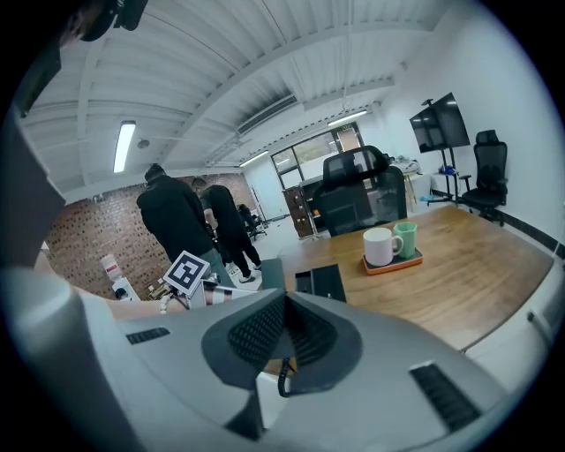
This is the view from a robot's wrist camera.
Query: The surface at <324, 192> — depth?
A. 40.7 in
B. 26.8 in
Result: B
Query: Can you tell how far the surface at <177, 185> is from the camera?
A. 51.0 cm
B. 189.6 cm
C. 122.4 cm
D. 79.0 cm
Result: D
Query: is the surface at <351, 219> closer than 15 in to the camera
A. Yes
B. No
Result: B
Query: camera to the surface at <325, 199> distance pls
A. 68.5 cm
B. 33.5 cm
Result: A
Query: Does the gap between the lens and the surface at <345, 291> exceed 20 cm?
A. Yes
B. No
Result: A
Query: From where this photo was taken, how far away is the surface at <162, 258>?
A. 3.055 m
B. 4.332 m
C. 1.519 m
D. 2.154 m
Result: D
